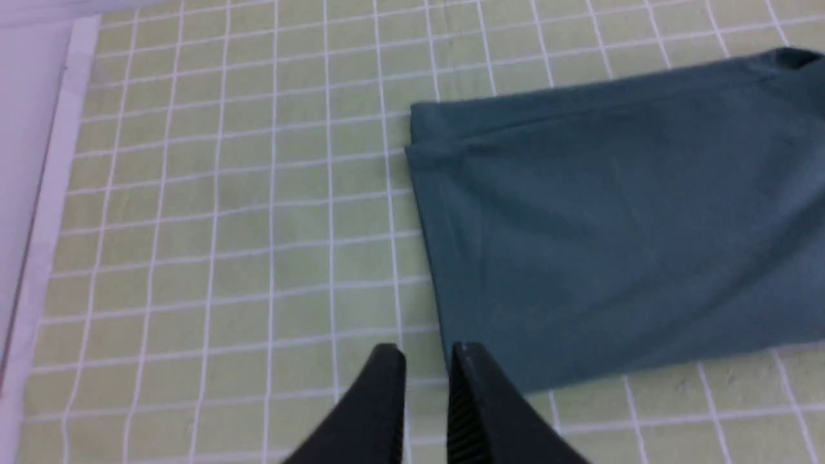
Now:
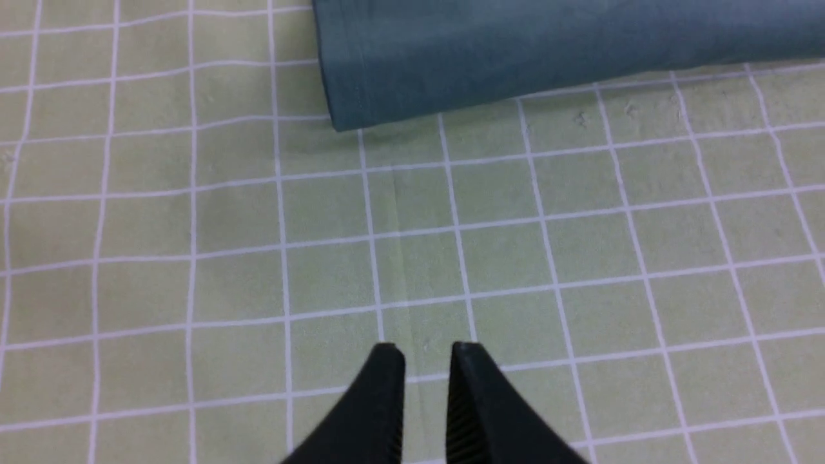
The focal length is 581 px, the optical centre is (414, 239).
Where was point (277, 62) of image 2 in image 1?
[403, 329]
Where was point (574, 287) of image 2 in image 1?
out of view
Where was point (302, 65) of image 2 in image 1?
[425, 332]
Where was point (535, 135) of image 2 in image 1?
[640, 401]
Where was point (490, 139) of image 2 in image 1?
[597, 407]
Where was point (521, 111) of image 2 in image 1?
[626, 382]
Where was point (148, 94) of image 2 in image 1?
[299, 362]
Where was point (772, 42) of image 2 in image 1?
out of view
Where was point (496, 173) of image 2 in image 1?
[605, 443]
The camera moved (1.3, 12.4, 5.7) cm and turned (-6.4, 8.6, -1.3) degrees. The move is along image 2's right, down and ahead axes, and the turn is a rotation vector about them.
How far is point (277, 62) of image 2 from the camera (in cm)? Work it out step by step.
Same point in image 1: (403, 329)
Lens distortion: small
With the camera's turn undone = (403, 329) rotated by (6.4, -8.6, 1.3) degrees = (314, 263)
Parallax in y = 263 - 62 = 201 px
Pixels from centre = 263 - 239 = 24 px
Depth = (focal length * move down - pixels from centre * move ahead) / parallax = (581 * 12.4 - 24 * 5.7) / 201 = (7204.4 - 136.8) / 201 = 7067.6 / 201 = 35.2 cm
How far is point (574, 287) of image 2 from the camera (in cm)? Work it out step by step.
Same point in image 1: out of view, so can't triangulate
Estimated depth ≈ 30.8 cm
